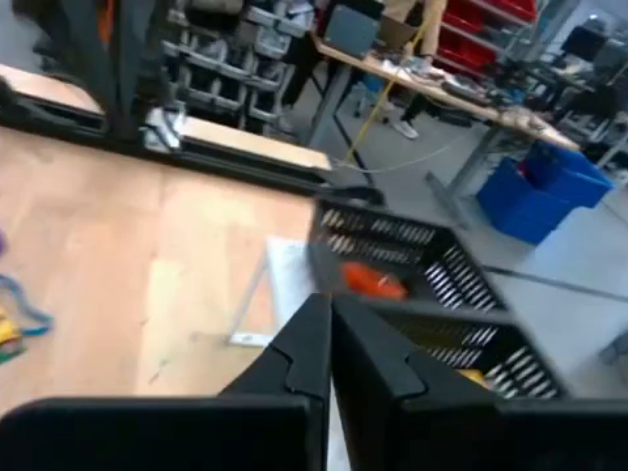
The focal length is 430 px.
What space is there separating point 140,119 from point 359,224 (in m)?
0.411

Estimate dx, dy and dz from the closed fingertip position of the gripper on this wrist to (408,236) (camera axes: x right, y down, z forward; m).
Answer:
(0.084, -0.019, 0.290)

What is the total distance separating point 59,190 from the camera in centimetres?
50.2

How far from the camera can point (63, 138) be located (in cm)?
57.5

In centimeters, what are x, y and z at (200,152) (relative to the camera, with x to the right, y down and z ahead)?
(-18.6, -13.6, 68.1)

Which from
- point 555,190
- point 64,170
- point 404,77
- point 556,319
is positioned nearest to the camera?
point 64,170

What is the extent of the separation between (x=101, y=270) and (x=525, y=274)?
2.842m

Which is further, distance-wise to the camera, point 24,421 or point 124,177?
point 124,177

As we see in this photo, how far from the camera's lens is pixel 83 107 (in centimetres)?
63.5

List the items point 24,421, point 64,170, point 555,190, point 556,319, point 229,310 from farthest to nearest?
point 555,190, point 556,319, point 64,170, point 229,310, point 24,421

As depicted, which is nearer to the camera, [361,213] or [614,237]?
[361,213]

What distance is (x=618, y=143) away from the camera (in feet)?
16.919

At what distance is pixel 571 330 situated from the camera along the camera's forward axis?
2.474 meters

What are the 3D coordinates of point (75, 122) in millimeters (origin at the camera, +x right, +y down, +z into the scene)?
(-344, -163, 584)

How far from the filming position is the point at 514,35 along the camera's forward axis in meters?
4.585

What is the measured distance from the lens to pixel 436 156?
12.643 feet

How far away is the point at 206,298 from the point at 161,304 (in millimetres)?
51

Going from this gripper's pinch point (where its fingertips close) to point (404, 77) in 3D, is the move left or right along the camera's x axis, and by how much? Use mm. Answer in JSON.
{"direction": "right", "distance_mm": 468}

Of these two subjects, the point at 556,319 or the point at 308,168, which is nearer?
the point at 308,168

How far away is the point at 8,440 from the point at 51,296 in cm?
42.6

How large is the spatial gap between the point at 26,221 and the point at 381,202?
534 mm

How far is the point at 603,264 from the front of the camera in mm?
3465

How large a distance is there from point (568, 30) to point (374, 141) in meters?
2.946

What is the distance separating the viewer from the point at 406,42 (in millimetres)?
2388

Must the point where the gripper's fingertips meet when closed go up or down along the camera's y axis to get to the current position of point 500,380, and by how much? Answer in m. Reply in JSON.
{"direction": "down", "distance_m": 0.090}

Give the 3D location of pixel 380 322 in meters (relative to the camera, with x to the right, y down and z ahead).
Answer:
(0.013, 0.018, 0.087)

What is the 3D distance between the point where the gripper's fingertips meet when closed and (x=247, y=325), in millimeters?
374
